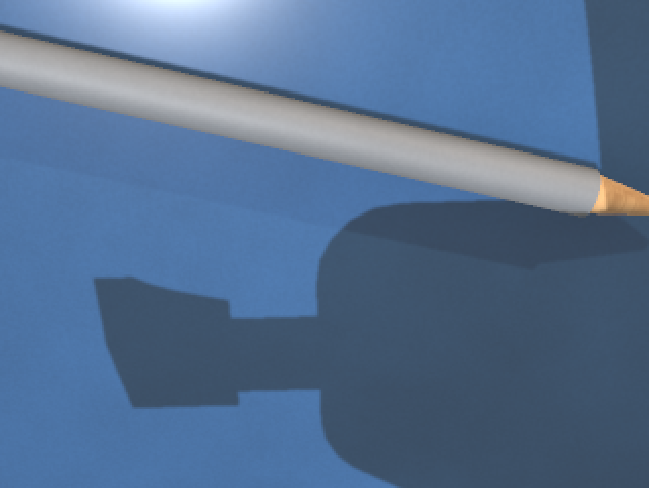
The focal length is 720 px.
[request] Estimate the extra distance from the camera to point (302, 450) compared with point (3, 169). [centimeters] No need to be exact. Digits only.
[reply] 3
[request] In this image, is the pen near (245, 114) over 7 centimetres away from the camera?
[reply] yes
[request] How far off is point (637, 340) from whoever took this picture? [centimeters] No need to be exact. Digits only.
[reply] 15
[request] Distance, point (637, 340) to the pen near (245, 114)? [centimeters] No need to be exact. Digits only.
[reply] 9
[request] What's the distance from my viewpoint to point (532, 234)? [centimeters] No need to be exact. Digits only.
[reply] 14
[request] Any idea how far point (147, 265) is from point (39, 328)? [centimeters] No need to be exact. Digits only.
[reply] 3
